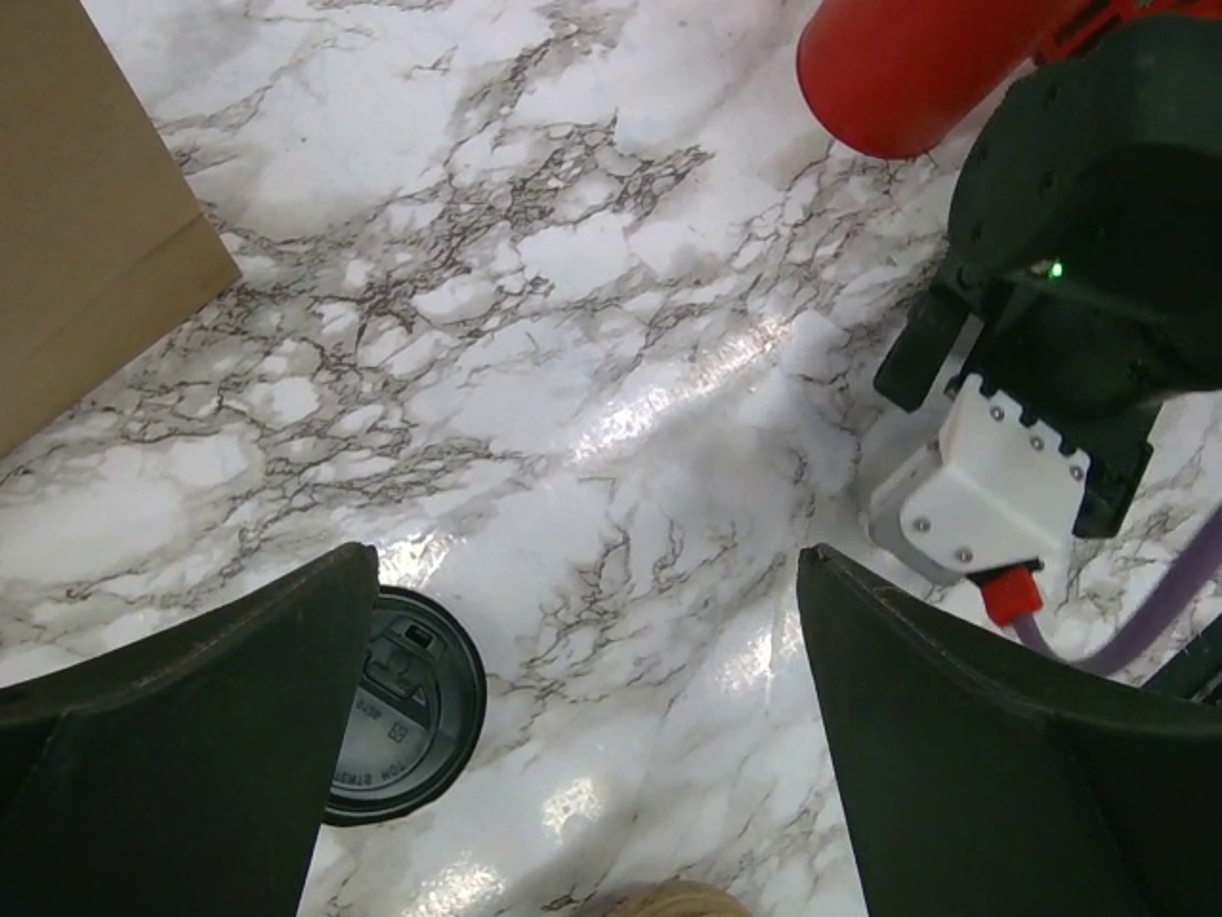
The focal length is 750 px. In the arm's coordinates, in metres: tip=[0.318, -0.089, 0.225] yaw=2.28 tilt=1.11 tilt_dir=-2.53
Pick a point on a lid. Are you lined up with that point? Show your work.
Lid: pixel (422, 692)
Going straight down, the gripper lands at: (512, 606)
Offset right in the picture: about -0.038 m
Offset up in the picture: about -0.036 m
Picture right, in the arm's axes = (cos(yaw), sin(yaw)) = (cos(2.28), sin(2.28)) = (-0.651, 0.759)
Picture up, in the arm's axes = (-sin(yaw), cos(yaw)) = (-0.759, -0.651)
Move = offset right * picture right + offset up * picture up = -0.038 * (-0.651, 0.759) + (-0.036) * (-0.759, -0.651) = (0.052, -0.005) m
Goal = tip + move = (0.318, -0.089) + (0.052, -0.005) = (0.370, -0.094) m
Distance to move = sqrt(0.052^2 + (-0.005)^2) = 0.052 m
Lined up (within 0.02 m)? 0.052 >= 0.02, so no
